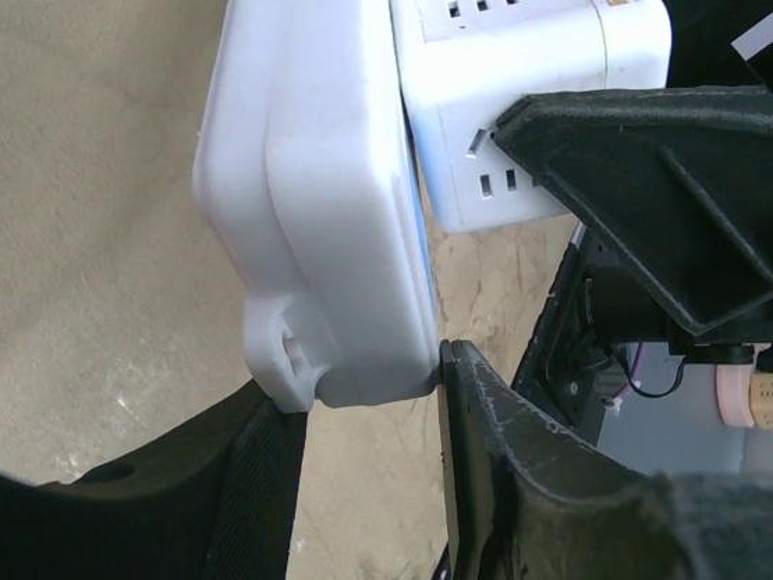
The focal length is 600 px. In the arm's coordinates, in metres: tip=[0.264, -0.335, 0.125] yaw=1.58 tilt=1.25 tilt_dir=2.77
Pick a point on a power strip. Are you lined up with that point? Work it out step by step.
Power strip: at (529, 14)
Going straight down, the gripper lands at: (162, 362)
Error right in the image ~ -0.008 m, after correcting for the viewing angle (in raw pixels, the point is right of the landing spot)
Error up in the image ~ 0.067 m
Image right, in the arm's axes = (cos(yaw), sin(yaw)) = (cos(1.58), sin(1.58)) = (-0.009, 1.000)
Image up, in the arm's axes = (-sin(yaw), cos(yaw)) = (-1.000, -0.009)
Move = error right * image right + error up * image up = -0.008 * (-0.009, 1.000) + 0.067 * (-1.000, -0.009) = (-0.067, -0.009) m
Target = tip + move = (0.264, -0.335) + (-0.067, -0.009) = (0.197, -0.344) m
Length of the move = sqrt((-0.067)**2 + (-0.009)**2) = 0.068 m
Lined up (within 0.02 m)? 0.068 >= 0.02, so no
